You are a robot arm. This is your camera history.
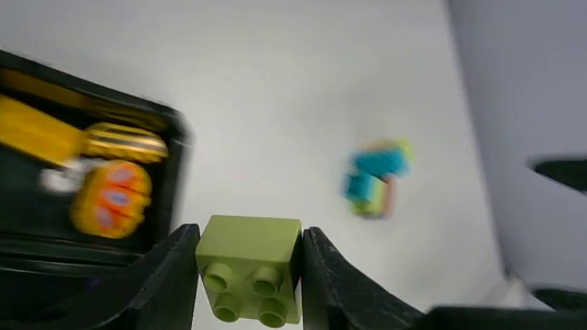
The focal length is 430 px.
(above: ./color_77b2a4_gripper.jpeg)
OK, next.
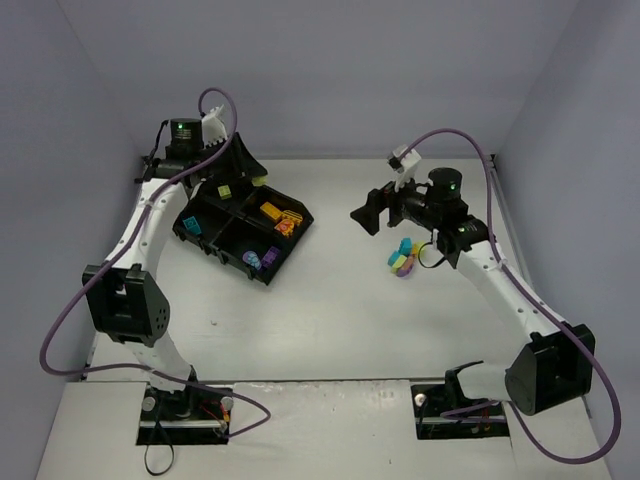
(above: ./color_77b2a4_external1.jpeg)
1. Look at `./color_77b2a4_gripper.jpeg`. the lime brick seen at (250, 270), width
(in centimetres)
2.9 centimeters.
